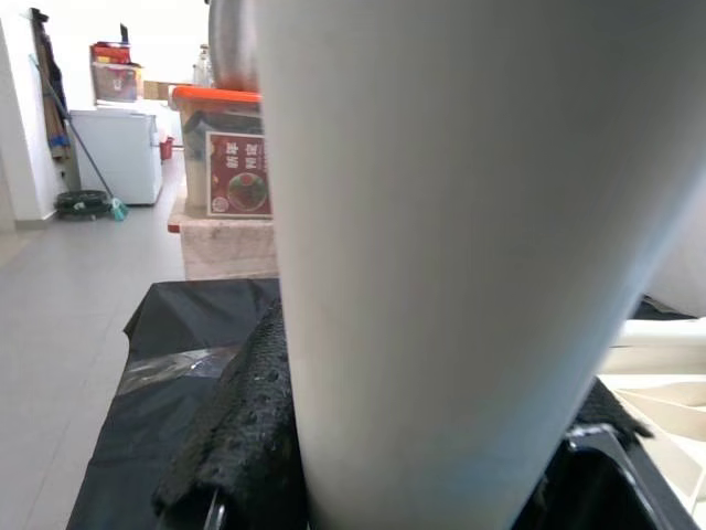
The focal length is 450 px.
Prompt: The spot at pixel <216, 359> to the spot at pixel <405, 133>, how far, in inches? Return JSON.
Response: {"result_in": 19.8}

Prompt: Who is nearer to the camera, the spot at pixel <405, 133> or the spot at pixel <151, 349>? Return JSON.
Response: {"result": "spot at pixel <405, 133>"}

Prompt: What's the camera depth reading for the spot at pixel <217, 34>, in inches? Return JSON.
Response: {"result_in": 37.8}

